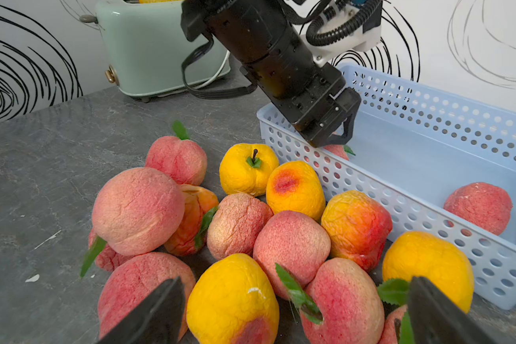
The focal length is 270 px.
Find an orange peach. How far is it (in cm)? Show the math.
Location: (355, 221)
Endpoints: (323, 213), (385, 241)
Apparent size = √((385 − 323)² + (241 − 213)²) = 68 px
Physical size ≈ 6.2 cm
Depth = focal length × physical size ÷ apparent size = 270 × 6.2 ÷ 68 = 24.6 cm
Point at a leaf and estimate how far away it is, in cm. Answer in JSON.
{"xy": [302, 300], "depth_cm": 20.4}
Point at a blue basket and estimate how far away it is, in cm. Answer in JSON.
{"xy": [432, 141], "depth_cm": 45.7}
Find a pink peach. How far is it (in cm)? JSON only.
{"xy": [175, 156], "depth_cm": 31.9}
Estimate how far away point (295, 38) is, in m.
0.234
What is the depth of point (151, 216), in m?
0.210
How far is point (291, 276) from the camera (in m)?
0.213
